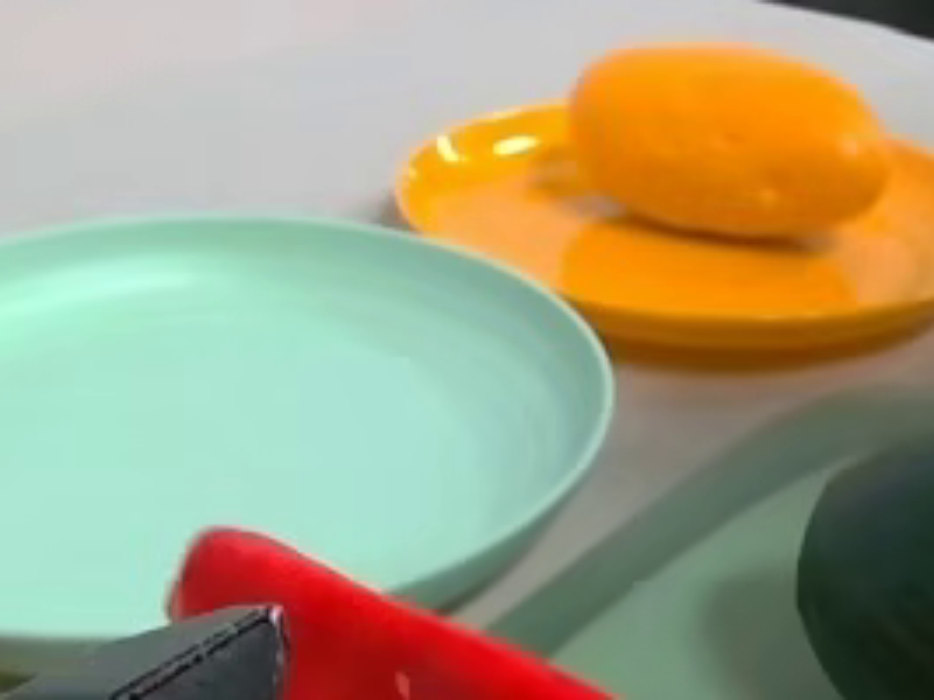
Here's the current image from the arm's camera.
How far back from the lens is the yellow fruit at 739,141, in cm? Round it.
about 42 cm
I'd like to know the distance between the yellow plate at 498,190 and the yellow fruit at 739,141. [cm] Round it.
about 9 cm
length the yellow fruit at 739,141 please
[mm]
about 99 mm
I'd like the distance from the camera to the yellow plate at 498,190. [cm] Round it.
about 46 cm
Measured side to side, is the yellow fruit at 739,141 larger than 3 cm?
yes
